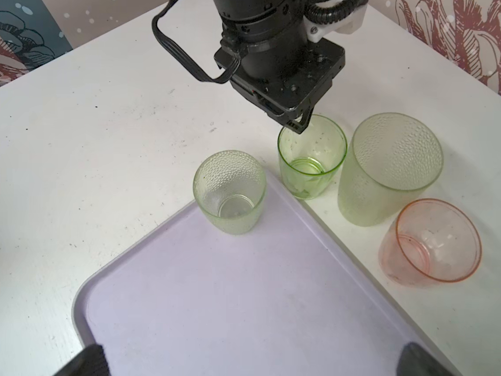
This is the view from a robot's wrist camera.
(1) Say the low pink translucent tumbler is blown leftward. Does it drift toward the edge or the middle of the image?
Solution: the middle
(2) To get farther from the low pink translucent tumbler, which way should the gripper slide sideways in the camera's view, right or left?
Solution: left
